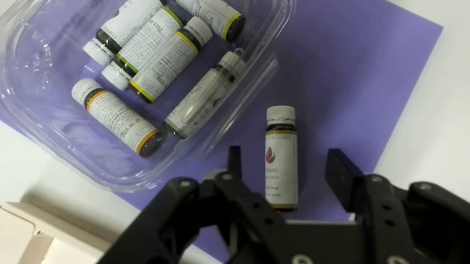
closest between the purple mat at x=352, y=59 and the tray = the tray
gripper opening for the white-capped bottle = 2.4 centimetres
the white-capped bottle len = 7.8 centimetres
